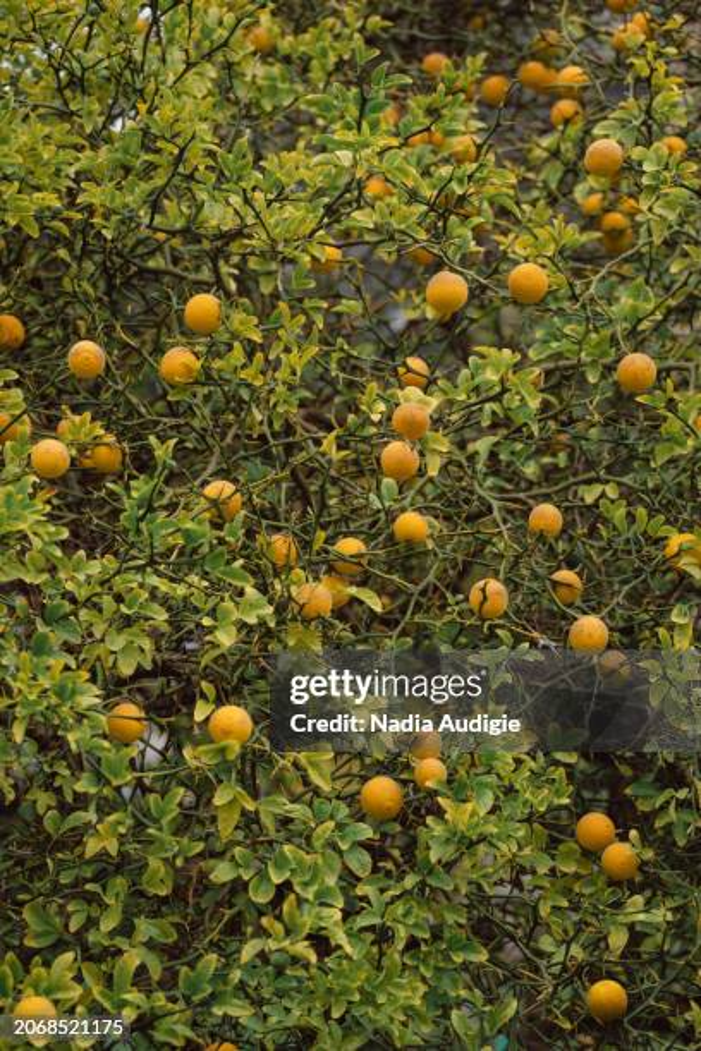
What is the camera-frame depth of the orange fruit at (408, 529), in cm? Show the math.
Edges: (392, 527), (429, 527)
True span parallel to the image plane ≈ 3.9 cm
Span in pixels = 429 - 392 = 37 px
Focal length ≈ 2160 px
Depth = focal length * true span / span in pixels = 2160 * 3.9 / 37 = 227.7 cm
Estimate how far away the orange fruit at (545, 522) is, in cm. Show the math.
Edges: (527, 520), (563, 520)
True span parallel to the image plane ≈ 3.9 cm
Span in pixels = 563 - 527 = 36 px
Depth = focal length * true span / span in pixels = 2160 * 3.9 / 36 = 234.0 cm
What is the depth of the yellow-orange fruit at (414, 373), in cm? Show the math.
Edges: (414, 356), (414, 388)
True span parallel to the image plane ≈ 3.6 cm
Span in pixels = 388 - 356 = 32 px
Depth = focal length * true span / span in pixels = 2160 * 3.6 / 32 = 243.0 cm
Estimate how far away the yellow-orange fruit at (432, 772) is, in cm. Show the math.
Edges: (413, 773), (447, 773)
True span parallel to the image plane ≈ 3.4 cm
Span in pixels = 447 - 413 = 34 px
Depth = focal length * true span / span in pixels = 2160 * 3.4 / 34 = 216.0 cm
